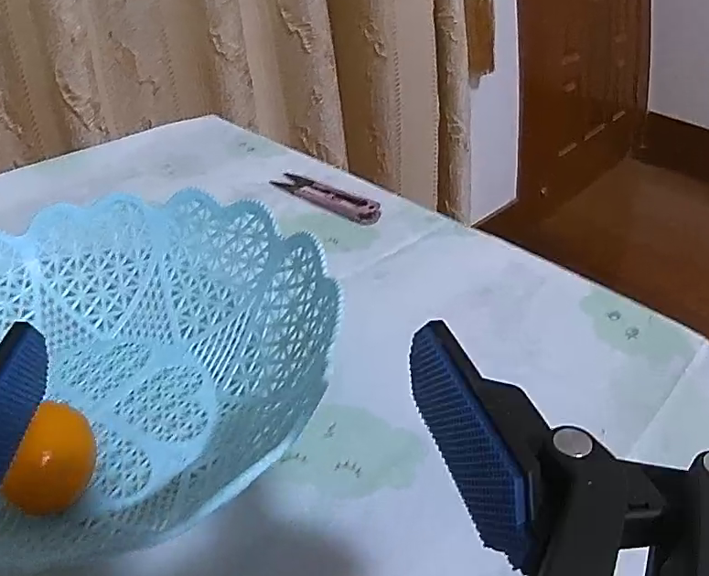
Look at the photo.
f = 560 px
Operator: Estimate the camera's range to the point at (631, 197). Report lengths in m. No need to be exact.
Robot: About 1.87 m from the camera.
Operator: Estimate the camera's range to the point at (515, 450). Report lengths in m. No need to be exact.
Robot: About 0.08 m from the camera.
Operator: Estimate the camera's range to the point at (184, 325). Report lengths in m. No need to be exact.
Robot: About 0.26 m from the camera.
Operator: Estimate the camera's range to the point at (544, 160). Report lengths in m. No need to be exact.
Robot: About 1.61 m from the camera.
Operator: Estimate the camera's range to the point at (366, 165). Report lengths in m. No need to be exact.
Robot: About 0.94 m from the camera.
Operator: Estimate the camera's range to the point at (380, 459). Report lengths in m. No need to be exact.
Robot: About 0.21 m from the camera.
